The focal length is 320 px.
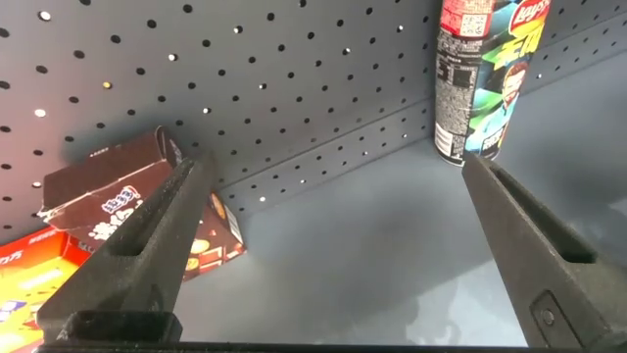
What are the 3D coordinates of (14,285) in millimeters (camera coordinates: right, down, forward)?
(-250, 87, 262)

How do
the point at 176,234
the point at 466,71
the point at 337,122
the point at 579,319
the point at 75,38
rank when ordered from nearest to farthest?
the point at 579,319
the point at 176,234
the point at 75,38
the point at 466,71
the point at 337,122

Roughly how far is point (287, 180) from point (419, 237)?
14.8 centimetres

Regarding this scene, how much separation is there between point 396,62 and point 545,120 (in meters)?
0.195

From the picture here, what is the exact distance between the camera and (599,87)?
1.209ft

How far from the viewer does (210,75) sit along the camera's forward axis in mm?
246

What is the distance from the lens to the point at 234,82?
257 millimetres

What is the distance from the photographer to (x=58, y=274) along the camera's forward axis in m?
0.267

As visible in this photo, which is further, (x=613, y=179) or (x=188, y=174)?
(x=613, y=179)

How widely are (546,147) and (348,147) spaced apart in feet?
0.680

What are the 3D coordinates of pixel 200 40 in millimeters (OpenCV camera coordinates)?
(-81, -100, 226)

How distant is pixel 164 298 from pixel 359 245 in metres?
0.245

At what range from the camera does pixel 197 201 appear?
0.109 meters

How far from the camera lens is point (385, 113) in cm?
33.1

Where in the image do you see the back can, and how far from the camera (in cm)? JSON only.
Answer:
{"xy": [481, 79], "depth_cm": 25.7}

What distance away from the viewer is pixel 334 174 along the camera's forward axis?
368 millimetres

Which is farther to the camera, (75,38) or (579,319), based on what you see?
(75,38)

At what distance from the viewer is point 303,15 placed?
0.238m
